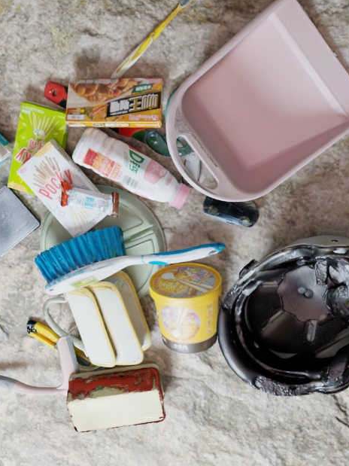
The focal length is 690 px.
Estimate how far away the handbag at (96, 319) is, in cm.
120.4
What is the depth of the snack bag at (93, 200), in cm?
112.4
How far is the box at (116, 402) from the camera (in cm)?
122.0
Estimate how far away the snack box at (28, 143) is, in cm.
118.5
